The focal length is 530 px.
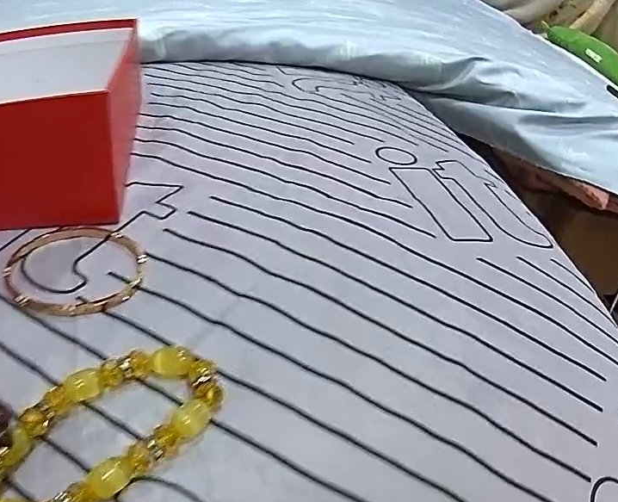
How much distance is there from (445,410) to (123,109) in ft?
0.671

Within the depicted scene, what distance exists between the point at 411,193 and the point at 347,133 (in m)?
0.082

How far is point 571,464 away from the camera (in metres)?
0.170

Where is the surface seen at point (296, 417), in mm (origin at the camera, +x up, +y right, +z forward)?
(-53, -3, 167)

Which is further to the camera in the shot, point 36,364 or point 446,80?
point 446,80

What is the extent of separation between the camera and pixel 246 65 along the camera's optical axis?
1.555 feet

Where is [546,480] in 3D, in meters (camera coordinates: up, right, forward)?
(-0.072, 0.088, 0.163)

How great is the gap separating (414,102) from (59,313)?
395 millimetres

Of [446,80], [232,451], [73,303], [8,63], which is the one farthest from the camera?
[446,80]

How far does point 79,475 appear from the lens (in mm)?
136

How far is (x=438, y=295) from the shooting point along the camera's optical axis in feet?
0.756

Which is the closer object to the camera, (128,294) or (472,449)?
(472,449)

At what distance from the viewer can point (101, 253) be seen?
22.4cm

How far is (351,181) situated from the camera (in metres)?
0.303

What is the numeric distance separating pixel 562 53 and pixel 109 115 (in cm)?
100.4

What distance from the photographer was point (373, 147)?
0.347 meters

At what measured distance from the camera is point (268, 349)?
0.622 ft

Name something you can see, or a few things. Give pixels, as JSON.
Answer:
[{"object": "amber bracelet", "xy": [104, 443]}]
